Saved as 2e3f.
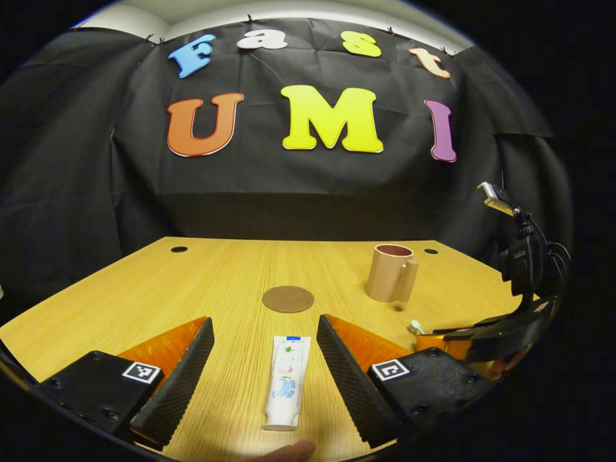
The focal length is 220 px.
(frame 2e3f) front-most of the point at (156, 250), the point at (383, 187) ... The point at (156, 250).
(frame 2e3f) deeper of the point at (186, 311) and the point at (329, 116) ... The point at (329, 116).
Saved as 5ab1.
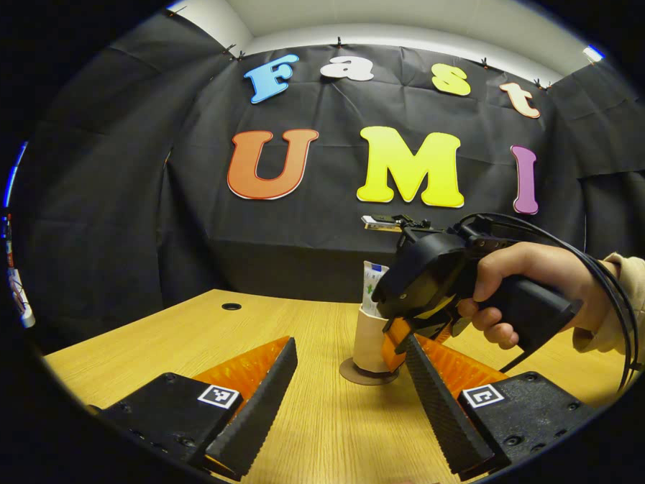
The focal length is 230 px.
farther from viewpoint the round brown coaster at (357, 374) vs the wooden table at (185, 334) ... The wooden table.
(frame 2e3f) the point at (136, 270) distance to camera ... 0.37m.
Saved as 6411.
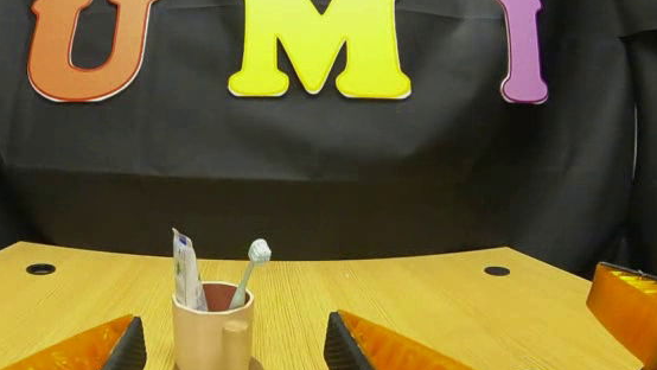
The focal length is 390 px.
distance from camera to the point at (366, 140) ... 0.69m.
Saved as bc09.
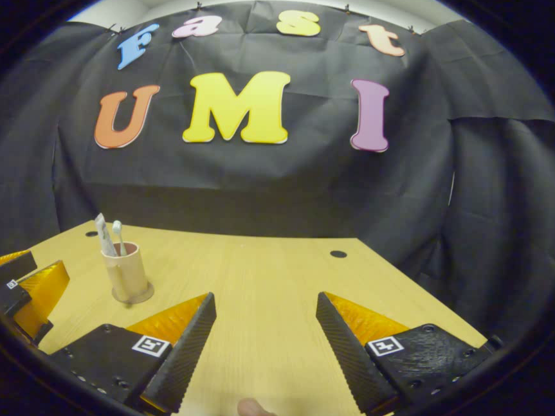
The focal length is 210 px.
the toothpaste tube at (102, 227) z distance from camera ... 0.23m.
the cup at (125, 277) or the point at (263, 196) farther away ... The point at (263, 196).
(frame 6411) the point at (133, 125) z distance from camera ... 0.59m.
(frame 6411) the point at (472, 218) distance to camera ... 0.76m.
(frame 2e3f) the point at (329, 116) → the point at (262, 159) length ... 0.29m.
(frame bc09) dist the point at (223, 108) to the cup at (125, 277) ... 0.57m.
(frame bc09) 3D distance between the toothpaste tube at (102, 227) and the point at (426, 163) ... 0.92m.
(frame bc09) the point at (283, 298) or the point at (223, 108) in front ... The point at (283, 298).
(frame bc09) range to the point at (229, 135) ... 0.57m.
